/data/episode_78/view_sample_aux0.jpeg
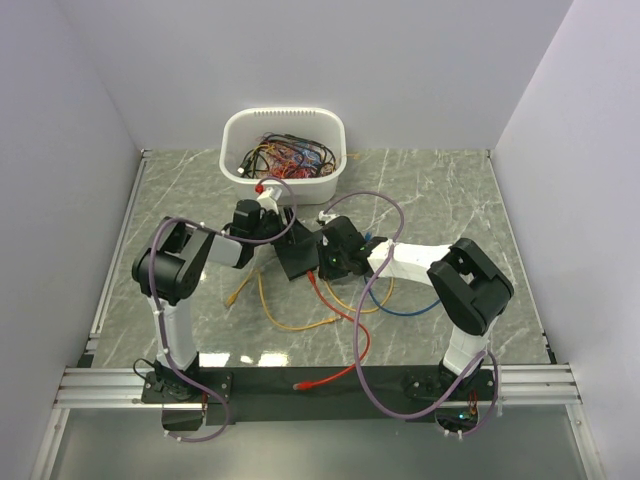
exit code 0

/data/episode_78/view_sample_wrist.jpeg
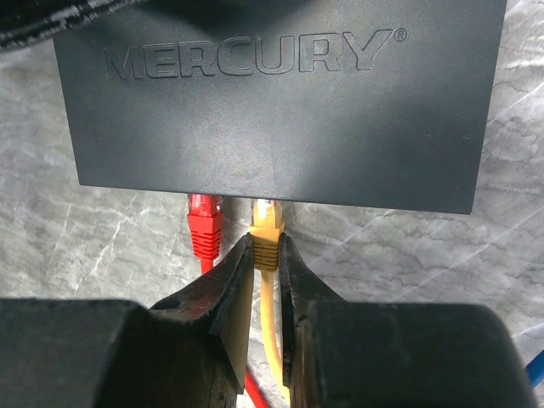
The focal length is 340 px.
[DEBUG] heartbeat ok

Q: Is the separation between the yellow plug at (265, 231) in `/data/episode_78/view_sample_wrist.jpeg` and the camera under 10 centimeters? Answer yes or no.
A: no
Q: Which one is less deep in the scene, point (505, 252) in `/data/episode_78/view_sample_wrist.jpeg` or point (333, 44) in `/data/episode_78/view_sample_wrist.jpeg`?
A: point (333, 44) in `/data/episode_78/view_sample_wrist.jpeg`
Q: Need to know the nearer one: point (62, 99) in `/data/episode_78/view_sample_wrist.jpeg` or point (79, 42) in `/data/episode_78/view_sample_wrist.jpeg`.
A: point (79, 42) in `/data/episode_78/view_sample_wrist.jpeg`
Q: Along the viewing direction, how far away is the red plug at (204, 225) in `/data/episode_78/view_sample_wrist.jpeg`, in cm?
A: around 14.9 centimeters
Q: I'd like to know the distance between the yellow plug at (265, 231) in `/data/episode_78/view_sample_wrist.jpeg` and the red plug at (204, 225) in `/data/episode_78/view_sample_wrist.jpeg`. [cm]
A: around 2.9 centimeters
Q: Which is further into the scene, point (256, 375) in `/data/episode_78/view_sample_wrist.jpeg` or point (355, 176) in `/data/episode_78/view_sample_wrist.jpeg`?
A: point (256, 375) in `/data/episode_78/view_sample_wrist.jpeg`
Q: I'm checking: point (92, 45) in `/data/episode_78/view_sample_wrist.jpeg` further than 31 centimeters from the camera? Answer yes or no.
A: no
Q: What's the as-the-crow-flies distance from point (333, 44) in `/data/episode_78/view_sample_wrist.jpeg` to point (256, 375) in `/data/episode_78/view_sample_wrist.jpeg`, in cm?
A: around 16.9 centimeters
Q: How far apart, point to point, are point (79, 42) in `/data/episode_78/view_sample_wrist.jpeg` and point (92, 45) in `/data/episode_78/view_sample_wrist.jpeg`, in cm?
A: around 0.6 centimeters
